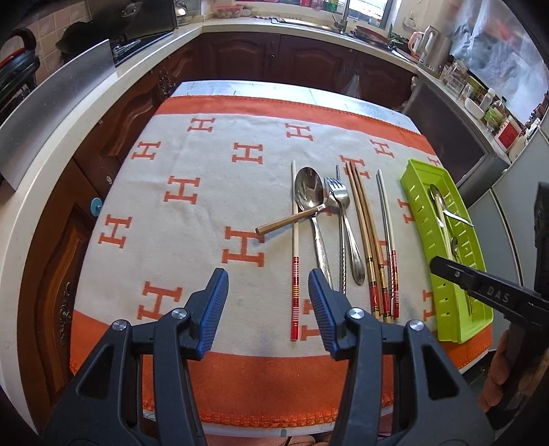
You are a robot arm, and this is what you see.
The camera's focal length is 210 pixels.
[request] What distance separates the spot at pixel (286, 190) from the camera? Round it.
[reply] Estimated at 28cm.
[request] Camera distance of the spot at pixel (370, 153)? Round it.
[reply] The depth is 35cm.
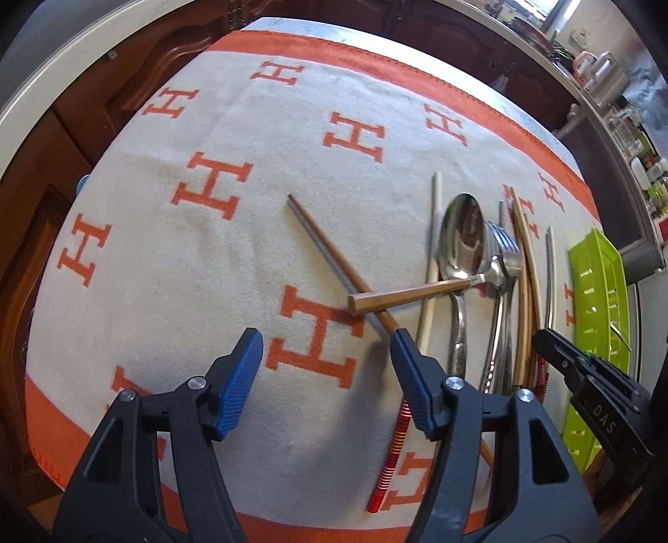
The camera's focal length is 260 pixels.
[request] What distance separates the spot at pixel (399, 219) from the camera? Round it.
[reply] Estimated at 16cm.
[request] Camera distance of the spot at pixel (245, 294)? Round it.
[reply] The depth is 13cm.
